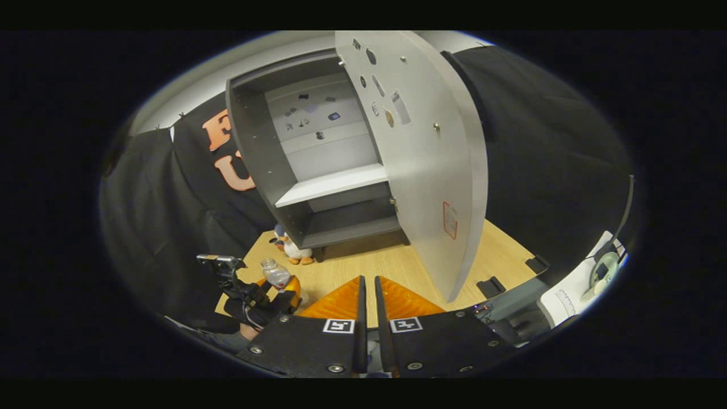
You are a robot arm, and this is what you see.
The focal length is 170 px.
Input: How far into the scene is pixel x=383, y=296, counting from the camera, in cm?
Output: 11.0 cm.
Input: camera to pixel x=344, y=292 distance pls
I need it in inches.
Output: 4.5 in.
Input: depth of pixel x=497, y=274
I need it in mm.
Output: 386 mm.
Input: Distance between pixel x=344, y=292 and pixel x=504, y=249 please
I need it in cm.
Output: 64.6 cm.
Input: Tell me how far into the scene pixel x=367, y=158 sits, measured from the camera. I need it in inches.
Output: 31.6 in.
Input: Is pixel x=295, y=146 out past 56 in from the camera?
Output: No.
